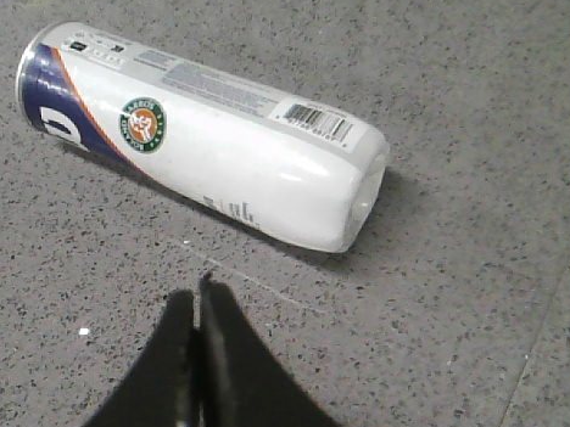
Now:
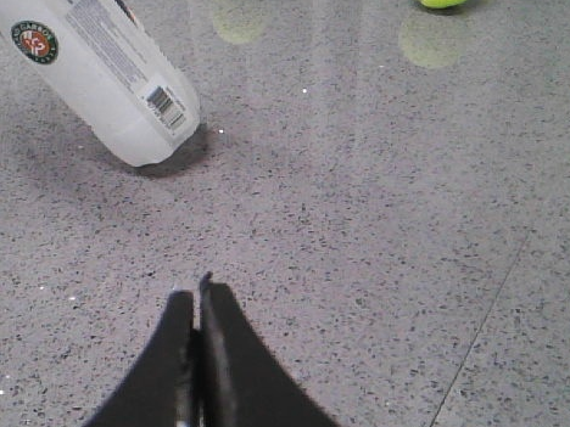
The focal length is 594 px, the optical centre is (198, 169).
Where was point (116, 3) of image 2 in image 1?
moved
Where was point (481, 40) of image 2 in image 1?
out of view
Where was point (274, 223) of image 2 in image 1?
hidden
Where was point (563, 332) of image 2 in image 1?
out of view
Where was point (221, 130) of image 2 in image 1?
hidden
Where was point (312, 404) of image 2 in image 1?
on the gripper
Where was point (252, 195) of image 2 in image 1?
hidden
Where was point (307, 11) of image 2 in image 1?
out of view
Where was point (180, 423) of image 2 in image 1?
on the gripper
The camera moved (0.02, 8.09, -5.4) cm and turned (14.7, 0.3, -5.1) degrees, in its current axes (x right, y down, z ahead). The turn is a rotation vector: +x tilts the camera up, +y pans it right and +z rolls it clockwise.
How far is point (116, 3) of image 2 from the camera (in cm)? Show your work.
Match in image 1: it moved, so can't triangulate
Depth by eye ≈ 35.1 cm
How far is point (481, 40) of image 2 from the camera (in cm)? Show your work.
Match in image 1: out of view, so can't triangulate
Depth by eye ≈ 48.8 cm
